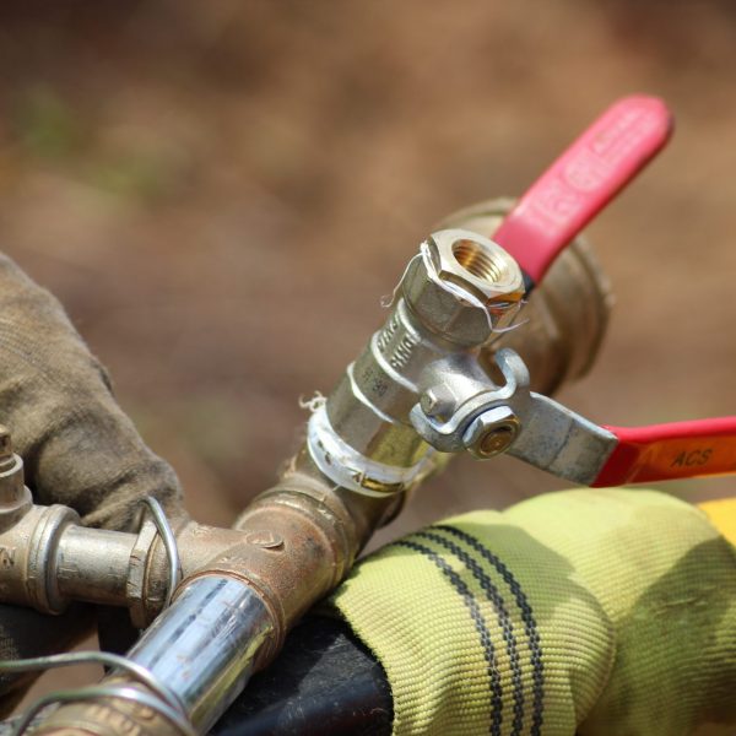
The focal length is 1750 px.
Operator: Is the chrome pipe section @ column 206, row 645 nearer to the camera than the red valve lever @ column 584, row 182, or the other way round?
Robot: It's the chrome pipe section.
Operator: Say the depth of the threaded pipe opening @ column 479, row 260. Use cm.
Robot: Roughly 52.8 centimetres from the viewpoint.
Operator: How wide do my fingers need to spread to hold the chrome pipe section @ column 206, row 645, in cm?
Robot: About 2.9 centimetres, judging by the image.
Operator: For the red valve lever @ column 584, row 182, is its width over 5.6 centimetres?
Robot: no
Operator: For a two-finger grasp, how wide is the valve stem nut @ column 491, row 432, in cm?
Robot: Just about 1.7 centimetres.
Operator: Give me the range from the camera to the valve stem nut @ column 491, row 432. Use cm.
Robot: Depth: 50.0 centimetres.
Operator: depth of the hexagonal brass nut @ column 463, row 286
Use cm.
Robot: It's 50.4 centimetres away.
